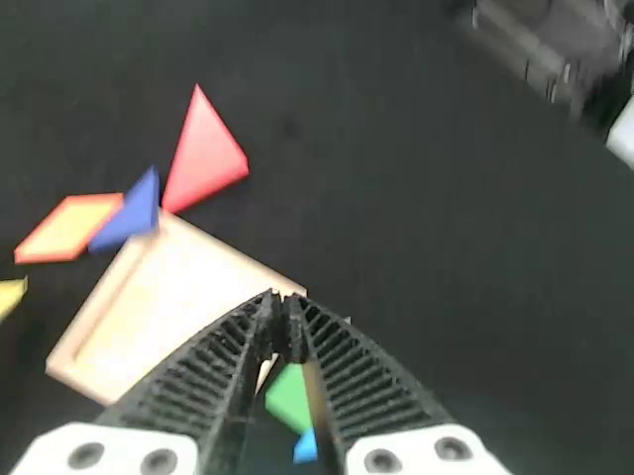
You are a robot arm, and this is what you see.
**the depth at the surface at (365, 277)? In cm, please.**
Close to 32.2cm.

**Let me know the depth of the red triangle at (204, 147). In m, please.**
0.316m from the camera.

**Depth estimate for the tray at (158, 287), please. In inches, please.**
About 11.7in from the camera.

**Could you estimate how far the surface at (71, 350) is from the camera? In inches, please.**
I'd estimate 11.2in.

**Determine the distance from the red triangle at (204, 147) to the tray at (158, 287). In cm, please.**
10.2cm or so.

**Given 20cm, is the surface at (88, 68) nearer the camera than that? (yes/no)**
no

